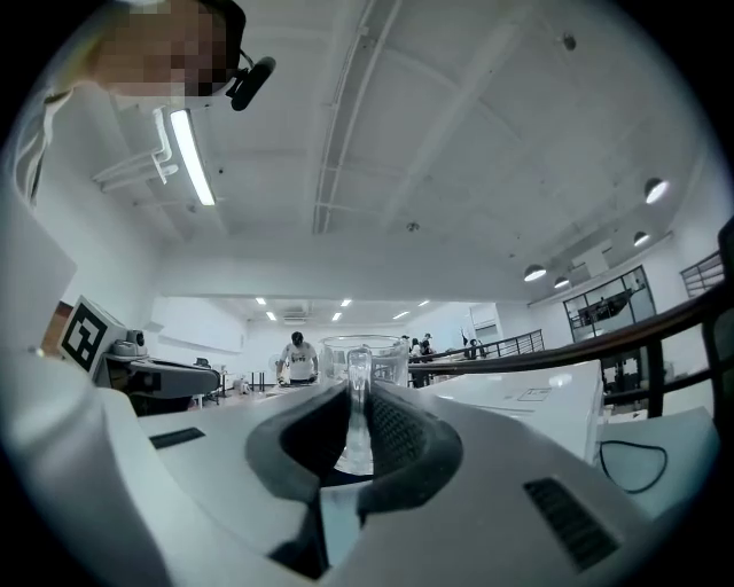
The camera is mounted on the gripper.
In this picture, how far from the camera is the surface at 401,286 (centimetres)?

338.8 centimetres

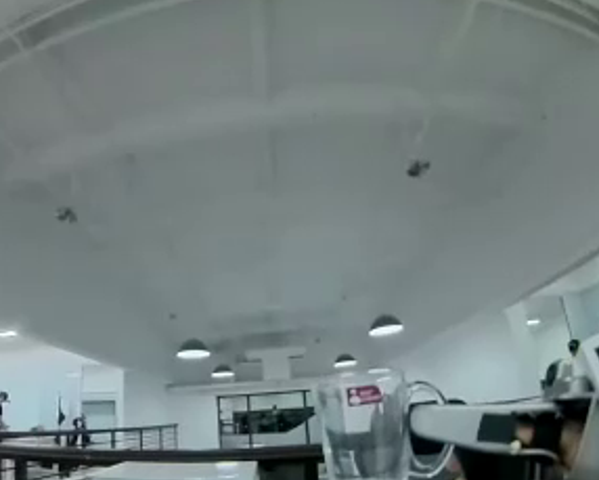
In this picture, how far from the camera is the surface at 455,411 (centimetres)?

20.8 centimetres

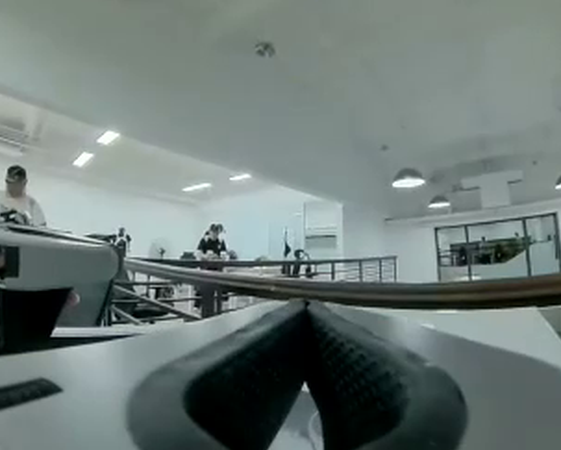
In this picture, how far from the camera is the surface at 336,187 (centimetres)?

490.5 centimetres

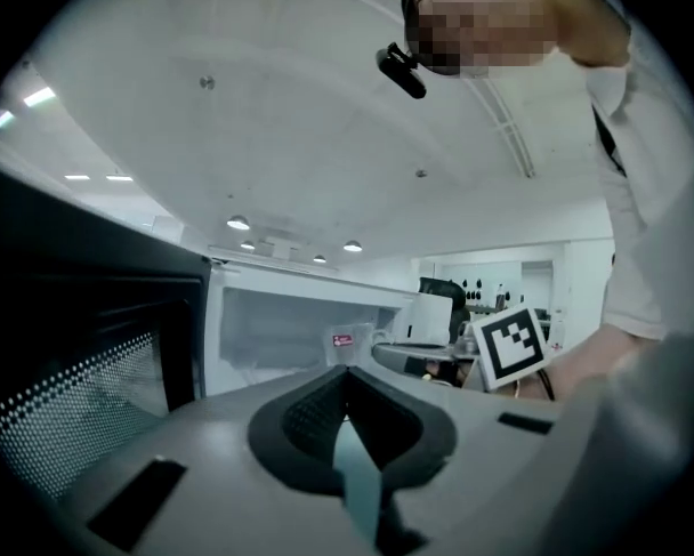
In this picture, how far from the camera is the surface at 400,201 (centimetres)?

417.0 centimetres

